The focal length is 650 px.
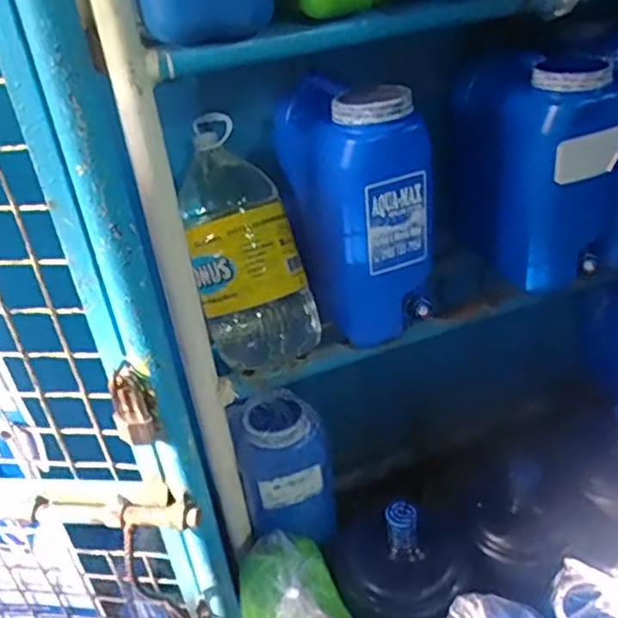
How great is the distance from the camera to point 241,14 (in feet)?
2.71

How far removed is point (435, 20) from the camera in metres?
0.99

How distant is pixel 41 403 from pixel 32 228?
219mm

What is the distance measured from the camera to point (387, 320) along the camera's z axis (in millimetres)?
1164

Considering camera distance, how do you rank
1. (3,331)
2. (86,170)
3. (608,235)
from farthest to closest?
(608,235) > (3,331) > (86,170)

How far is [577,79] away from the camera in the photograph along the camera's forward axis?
3.403 feet

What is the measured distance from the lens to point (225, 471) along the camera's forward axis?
124.3 centimetres

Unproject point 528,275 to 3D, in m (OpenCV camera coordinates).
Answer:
(0.413, -0.064, 1.222)

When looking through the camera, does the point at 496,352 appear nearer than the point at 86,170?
No

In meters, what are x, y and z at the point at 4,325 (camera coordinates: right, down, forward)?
(-0.312, 0.017, 0.667)

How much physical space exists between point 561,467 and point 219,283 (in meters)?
1.10

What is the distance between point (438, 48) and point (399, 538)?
872 millimetres

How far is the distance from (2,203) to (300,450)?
792 mm

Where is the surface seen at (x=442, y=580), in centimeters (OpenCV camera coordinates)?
(25.1, 51.0, 122.3)

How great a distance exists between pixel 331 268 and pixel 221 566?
52.4 cm

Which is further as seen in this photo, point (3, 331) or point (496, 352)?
point (496, 352)

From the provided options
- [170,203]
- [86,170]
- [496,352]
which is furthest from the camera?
[496,352]

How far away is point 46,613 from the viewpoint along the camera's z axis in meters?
0.98

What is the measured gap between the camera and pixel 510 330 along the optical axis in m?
1.59

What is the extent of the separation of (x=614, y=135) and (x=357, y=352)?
575 millimetres

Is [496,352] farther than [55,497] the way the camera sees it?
Yes

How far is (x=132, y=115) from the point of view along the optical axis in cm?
85.7

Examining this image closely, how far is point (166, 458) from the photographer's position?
740 mm
